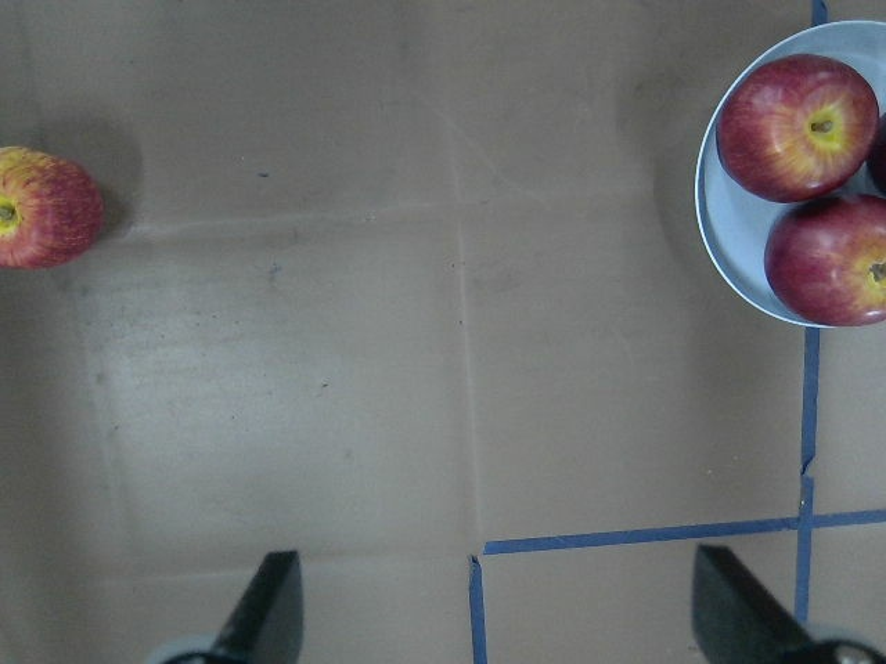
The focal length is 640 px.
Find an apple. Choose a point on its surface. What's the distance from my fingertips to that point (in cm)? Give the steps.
Where the fingertips would meet: at (493, 565), depth ≈ 16.0 cm
Apple: at (798, 123), depth ≈ 33.2 cm
Ahead = object depth - fingertip depth = 33.2 - 16.0 = 17.2 cm
Right of the fingertips ≈ 17.1 cm
Down from the fingertips ≈ -16.7 cm
Total distance = √(ahead² + right² + down²) = √(17.2² + 17.1² + (-16.7)²) = 29.4 cm
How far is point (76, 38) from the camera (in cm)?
38.8
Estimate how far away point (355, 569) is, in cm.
45.6
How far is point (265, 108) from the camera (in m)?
0.396
